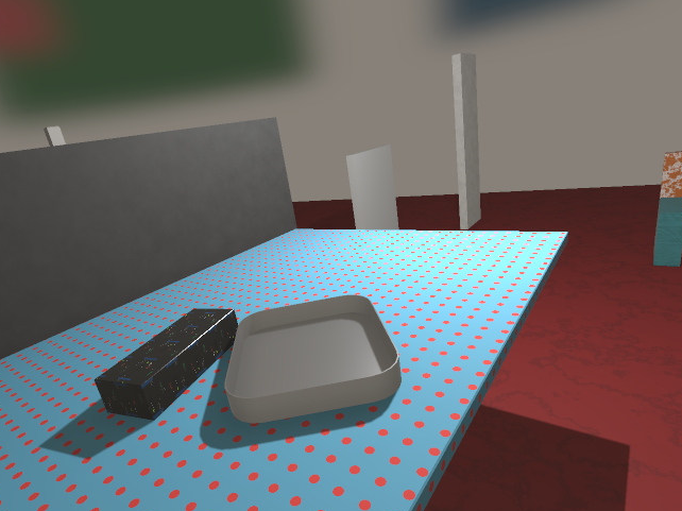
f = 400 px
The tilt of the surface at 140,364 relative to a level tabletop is 0 deg.
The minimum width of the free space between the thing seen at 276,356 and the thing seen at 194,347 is 1.7 cm.
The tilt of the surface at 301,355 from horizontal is 0 deg.
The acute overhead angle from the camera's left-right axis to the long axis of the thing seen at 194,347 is 72 deg.
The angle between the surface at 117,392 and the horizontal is 90 deg.
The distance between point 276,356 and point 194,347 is 14.6 cm.
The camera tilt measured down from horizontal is 17 deg.
